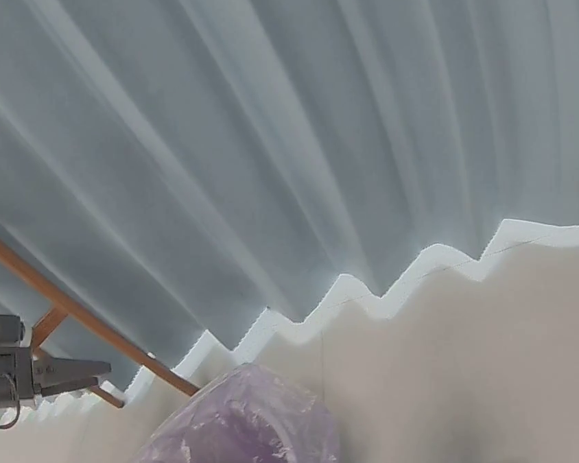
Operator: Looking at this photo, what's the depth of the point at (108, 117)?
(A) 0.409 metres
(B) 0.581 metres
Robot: B
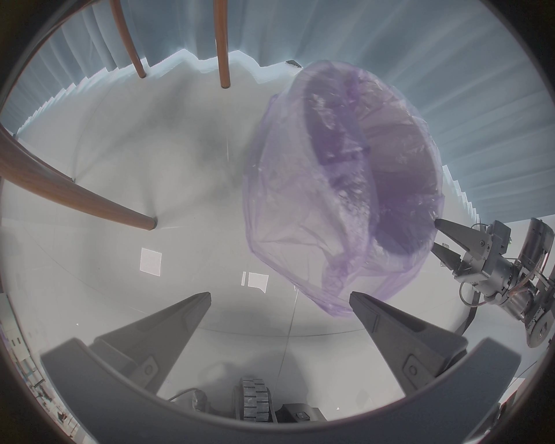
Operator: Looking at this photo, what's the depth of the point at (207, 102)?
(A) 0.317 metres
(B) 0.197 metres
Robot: A
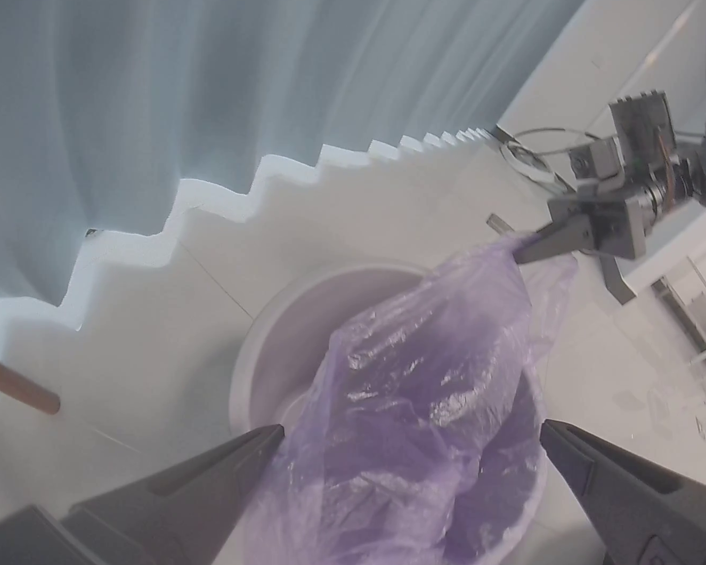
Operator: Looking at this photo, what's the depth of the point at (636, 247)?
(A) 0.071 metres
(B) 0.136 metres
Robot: B
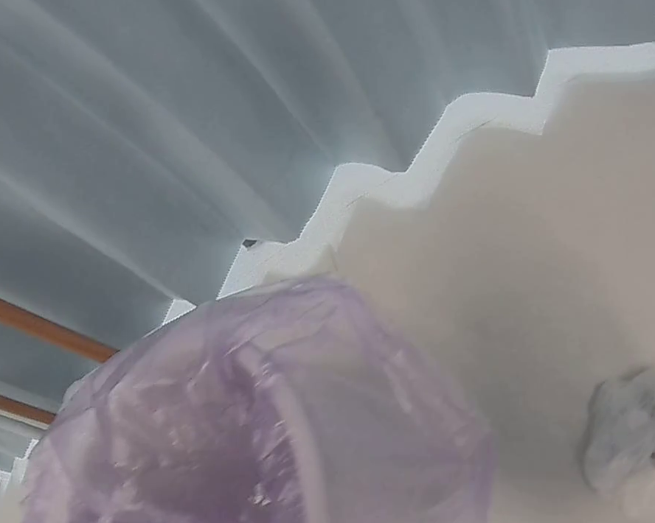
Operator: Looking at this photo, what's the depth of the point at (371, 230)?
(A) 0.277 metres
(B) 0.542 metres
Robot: B
